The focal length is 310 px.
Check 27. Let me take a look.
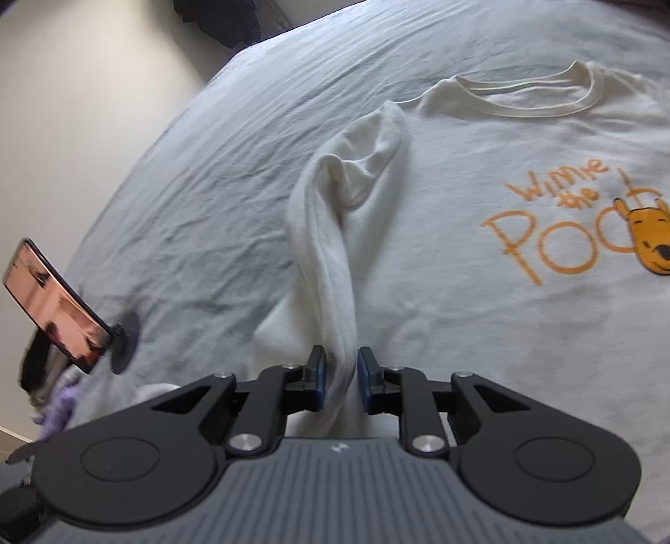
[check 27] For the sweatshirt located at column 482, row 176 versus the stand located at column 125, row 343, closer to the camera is the sweatshirt.
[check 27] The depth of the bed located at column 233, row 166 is 39.9cm.
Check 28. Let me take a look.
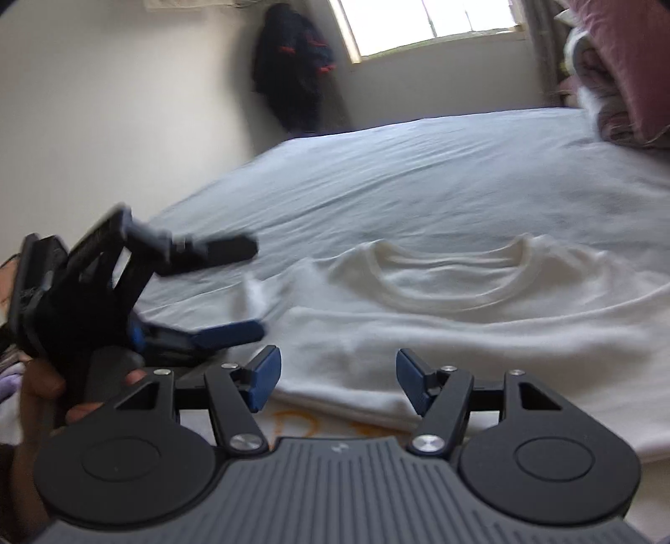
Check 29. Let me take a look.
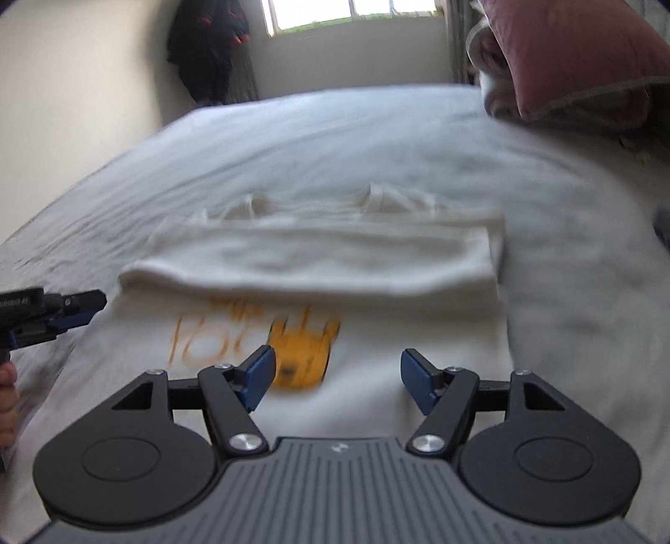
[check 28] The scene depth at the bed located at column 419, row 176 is 54.4cm.
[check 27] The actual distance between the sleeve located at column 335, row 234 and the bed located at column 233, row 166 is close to 29.2cm.
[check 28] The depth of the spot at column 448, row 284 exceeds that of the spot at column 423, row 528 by 22.2cm.
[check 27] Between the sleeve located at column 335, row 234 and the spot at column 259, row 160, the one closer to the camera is the sleeve located at column 335, row 234.
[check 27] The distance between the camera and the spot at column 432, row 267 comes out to 17.2cm.
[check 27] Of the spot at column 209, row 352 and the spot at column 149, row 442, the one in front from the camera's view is the spot at column 149, row 442.
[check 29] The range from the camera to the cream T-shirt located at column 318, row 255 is 27.3cm.
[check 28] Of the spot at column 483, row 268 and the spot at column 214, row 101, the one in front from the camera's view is the spot at column 483, row 268.
